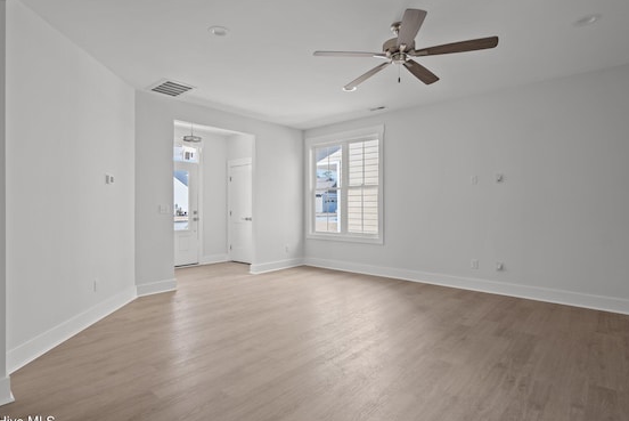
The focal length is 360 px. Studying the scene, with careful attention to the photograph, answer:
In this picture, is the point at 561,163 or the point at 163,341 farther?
the point at 561,163

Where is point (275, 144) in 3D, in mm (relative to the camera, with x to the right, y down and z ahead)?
(-747, -1260, 6722)

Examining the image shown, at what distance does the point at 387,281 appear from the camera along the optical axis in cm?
568

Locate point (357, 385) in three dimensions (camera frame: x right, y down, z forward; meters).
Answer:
(0.29, 1.18, 2.44)

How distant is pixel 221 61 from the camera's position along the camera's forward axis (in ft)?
12.4

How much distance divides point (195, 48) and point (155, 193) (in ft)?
7.46

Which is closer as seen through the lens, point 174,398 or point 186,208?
point 174,398

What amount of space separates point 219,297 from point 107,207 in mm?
1756

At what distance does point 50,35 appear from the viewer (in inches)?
119

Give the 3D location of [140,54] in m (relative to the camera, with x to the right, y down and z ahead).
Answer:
(-1.78, -1.60, 3.60)

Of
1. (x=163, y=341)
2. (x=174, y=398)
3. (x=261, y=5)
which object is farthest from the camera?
(x=163, y=341)

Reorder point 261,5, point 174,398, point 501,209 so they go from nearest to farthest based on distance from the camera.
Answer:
point 174,398 → point 261,5 → point 501,209

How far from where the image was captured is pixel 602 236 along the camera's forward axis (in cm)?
411

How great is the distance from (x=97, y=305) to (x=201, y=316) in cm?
109

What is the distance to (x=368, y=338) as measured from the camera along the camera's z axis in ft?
10.8

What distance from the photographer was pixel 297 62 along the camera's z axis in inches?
150

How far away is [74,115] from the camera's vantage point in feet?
11.1

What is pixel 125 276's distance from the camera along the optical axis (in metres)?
4.48

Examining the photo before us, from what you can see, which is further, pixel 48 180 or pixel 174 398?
pixel 48 180

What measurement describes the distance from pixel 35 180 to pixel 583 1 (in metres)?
4.52

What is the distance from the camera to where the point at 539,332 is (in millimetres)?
3427

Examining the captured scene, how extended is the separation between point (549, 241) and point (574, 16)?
2.65 m

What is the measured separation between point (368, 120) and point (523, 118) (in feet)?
7.98
